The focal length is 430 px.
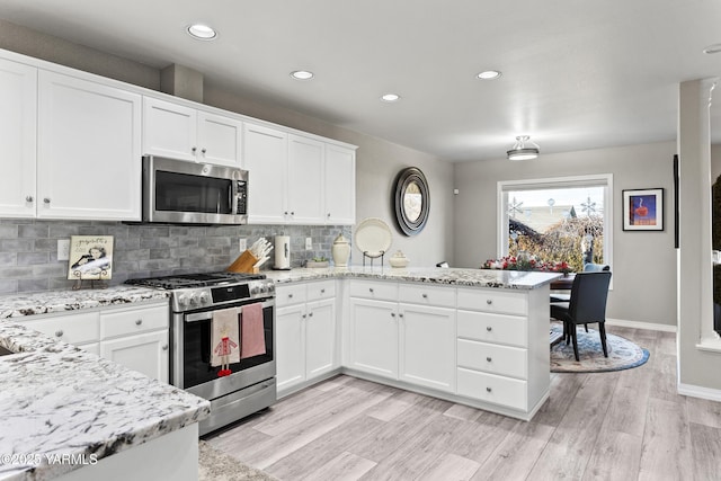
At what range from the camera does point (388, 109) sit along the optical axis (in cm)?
414

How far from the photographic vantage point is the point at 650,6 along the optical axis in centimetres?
225

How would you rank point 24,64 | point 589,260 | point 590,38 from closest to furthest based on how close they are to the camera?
point 24,64 → point 590,38 → point 589,260

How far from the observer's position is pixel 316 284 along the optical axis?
3.47 meters

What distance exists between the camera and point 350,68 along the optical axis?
3.10m

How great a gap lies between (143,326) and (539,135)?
4670mm

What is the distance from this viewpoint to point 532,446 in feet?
8.29

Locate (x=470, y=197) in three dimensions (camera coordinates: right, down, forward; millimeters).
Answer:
(1790, -698, 7066)

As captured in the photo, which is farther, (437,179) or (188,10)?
(437,179)

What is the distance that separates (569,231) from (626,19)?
14.4ft

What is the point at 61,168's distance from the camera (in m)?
2.34

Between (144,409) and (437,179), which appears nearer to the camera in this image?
(144,409)

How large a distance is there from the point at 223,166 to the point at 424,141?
3109 millimetres

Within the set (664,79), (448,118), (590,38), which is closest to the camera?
(590,38)

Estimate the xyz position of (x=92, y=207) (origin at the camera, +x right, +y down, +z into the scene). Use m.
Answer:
(-1.51, -0.18, 2.45)

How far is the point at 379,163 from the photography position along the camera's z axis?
5406mm

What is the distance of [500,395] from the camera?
2920 mm

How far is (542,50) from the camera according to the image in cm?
277

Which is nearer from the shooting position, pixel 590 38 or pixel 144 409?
pixel 144 409

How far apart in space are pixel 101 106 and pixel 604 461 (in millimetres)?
3433

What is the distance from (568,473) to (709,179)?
98.0 inches

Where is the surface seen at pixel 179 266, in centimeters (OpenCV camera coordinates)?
(-132, 19, 316)

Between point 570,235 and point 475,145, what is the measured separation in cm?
201
